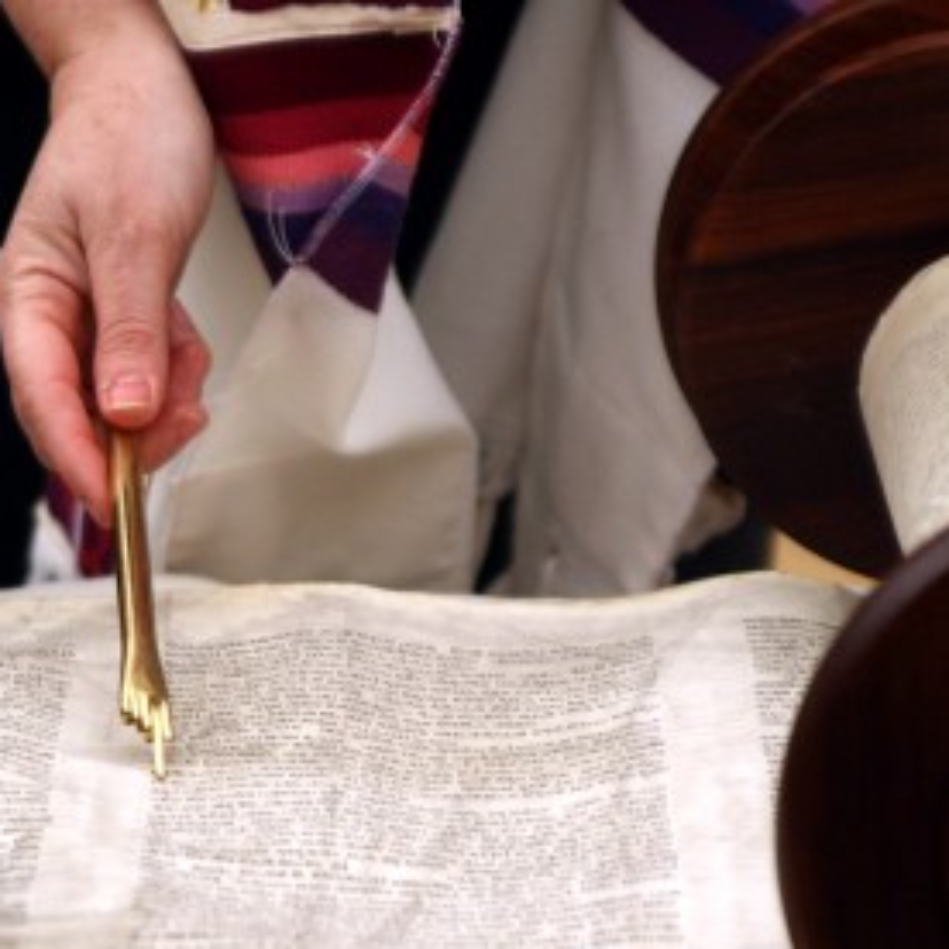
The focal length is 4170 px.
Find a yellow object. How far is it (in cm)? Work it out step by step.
Position in the image: (139, 610)
Edge pixels: (118, 431), (156, 775)
Apparent size = √((156 - 118)² + (775 - 431)²) = 346 px
True size ≈ 11.0 cm
Distance from the camera = focal length · true size / apparent size = 4170 · 11.0 / 346 = 132.6 cm
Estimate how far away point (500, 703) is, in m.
1.34
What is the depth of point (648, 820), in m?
1.27
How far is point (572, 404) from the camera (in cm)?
173.5
